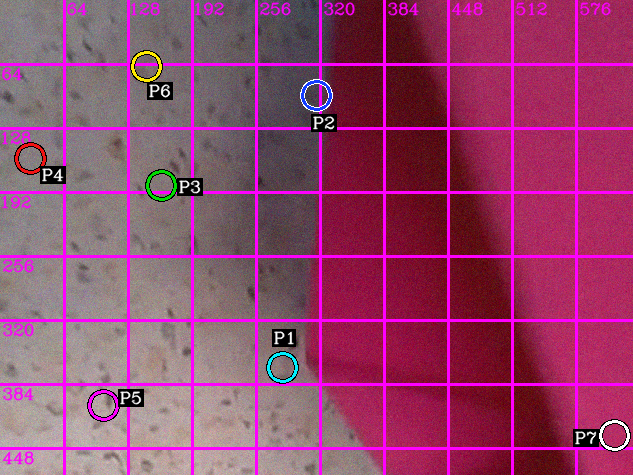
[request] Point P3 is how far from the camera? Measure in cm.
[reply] 18.5
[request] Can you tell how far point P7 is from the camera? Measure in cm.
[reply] 15.2
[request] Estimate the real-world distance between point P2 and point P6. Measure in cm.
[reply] 4.0
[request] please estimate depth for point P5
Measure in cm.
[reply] 17.7
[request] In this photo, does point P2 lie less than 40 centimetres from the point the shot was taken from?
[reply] Yep.
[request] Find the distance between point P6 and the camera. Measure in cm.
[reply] 18.3
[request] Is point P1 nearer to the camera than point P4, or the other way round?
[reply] point P4
